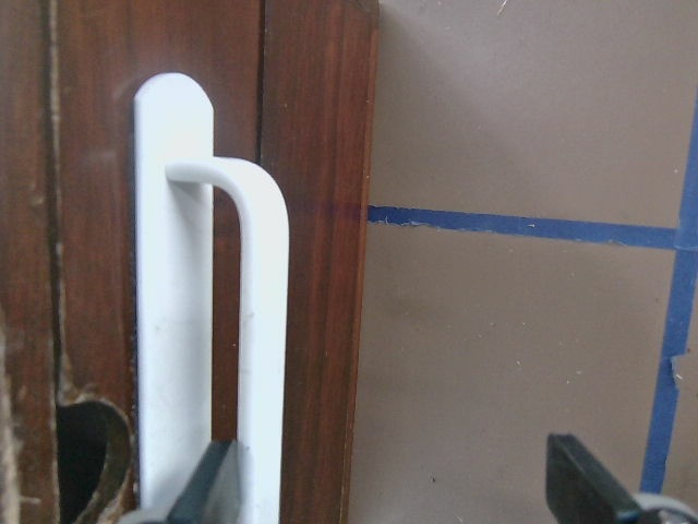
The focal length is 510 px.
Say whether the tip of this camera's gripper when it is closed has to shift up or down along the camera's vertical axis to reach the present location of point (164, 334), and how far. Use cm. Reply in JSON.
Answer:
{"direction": "up", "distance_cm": 3.8}

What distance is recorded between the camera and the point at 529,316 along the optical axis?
26.1 centimetres

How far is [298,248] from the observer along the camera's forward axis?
0.709 feet

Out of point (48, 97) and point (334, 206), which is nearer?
point (48, 97)

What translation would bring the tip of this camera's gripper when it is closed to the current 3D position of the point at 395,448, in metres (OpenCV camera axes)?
(0.014, 0.052, 0.140)

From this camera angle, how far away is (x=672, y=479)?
0.798 feet

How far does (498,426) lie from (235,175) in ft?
0.699

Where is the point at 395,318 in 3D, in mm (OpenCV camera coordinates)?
(26, 31, 291)

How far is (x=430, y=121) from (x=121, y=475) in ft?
0.706

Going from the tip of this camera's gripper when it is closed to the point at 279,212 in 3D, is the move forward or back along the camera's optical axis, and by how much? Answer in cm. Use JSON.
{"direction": "back", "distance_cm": 2.6}

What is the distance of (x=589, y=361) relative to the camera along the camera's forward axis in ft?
0.828

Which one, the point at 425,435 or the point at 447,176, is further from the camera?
the point at 425,435

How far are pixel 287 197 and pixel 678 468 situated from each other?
0.225 metres

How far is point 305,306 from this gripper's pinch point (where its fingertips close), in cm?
8.6

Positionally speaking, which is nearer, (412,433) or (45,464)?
(45,464)

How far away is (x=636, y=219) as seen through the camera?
0.237 metres

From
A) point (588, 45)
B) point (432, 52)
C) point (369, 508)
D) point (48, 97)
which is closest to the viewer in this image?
point (48, 97)

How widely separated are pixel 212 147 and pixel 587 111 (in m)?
0.182

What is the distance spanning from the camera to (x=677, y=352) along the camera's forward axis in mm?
236

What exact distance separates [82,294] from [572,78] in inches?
9.01

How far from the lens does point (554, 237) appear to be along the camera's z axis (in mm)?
252

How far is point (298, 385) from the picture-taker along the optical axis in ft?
0.766

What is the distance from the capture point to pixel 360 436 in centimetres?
30.9

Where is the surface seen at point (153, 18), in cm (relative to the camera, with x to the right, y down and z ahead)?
(-5.1, -6.3, 13.0)

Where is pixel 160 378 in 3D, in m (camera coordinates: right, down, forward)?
(-0.053, 0.032, 0.140)

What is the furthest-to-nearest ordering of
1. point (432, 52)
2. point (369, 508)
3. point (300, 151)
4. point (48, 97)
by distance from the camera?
1. point (369, 508)
2. point (432, 52)
3. point (300, 151)
4. point (48, 97)

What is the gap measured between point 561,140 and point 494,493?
0.629 ft
